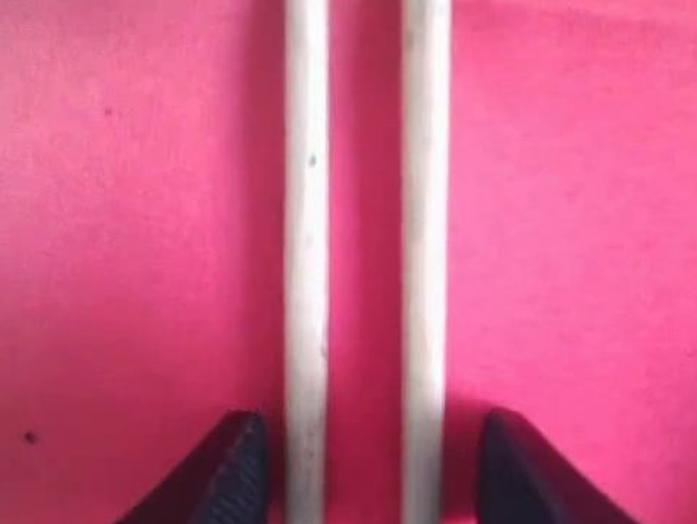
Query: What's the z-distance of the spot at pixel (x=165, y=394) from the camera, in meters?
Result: 0.122 meters
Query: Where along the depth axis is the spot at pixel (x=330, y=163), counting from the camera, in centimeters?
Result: 11.2 centimeters
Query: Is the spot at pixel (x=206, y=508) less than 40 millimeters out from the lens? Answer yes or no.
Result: no
